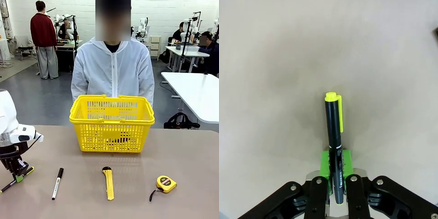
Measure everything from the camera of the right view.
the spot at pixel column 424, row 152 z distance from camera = 16.3 cm.
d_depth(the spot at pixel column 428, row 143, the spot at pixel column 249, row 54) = 3.5 cm.
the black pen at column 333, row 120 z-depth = 12.8 cm.
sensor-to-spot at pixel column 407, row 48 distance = 12.3 cm.
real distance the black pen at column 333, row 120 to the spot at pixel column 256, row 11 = 11.1 cm.
